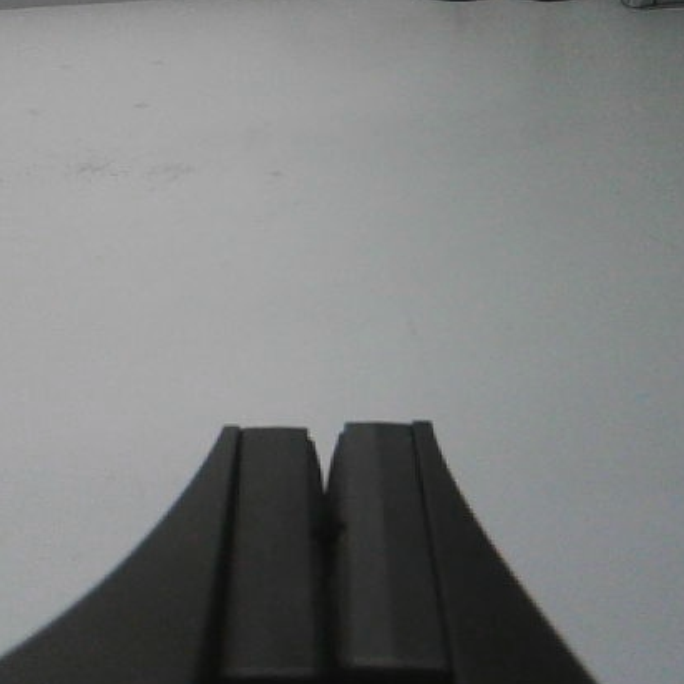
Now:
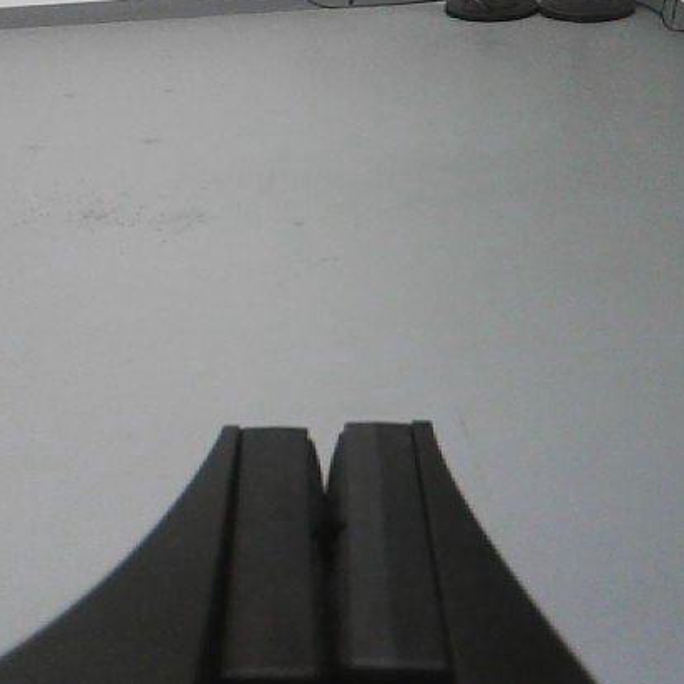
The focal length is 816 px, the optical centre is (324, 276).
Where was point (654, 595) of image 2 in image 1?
[562, 446]
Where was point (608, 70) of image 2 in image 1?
[566, 43]
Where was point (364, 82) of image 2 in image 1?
[340, 54]
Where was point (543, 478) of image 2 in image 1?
[478, 366]
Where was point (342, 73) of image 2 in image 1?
[320, 47]
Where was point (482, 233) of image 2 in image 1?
[440, 180]
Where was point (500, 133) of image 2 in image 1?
[463, 97]
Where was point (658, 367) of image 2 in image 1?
[584, 283]
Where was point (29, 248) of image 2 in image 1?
[32, 195]
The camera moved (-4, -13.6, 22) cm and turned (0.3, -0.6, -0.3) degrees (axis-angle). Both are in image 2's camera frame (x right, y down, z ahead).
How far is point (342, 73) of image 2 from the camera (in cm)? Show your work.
Match in image 1: (320, 47)
Lens distortion: small
Without the rotation = (320, 47) rotated by (-0.3, 0.6, 0.3) degrees = (330, 52)
Parallax in y = 52 - 73 = -21 px
Pixels from centre = 52 - 276 = -224 px
Depth = (focal length * move down - pixels from centre * move ahead) / parallax = (816 * (-13.6) - (-224) * 22) / (-21) = (-11097.6 - (-4928)) / (-21) = -6169.6 / (-21) = 293.8 cm
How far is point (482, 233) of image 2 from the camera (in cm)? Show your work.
Match in image 1: (440, 180)
Lens distortion: small
Without the rotation = (440, 180) rotated by (-0.3, 0.6, 0.3) degrees = (449, 185)
Parallax in y = 185 - 233 = -48 px
Pixels from centre = 185 - 276 = -91 px
Depth = (focal length * move down - pixels from centre * move ahead) / parallax = (816 * (-13.6) - (-91) * 22) / (-48) = (-11097.6 - (-2002)) / (-48) = -9095.6 / (-48) = 189.5 cm
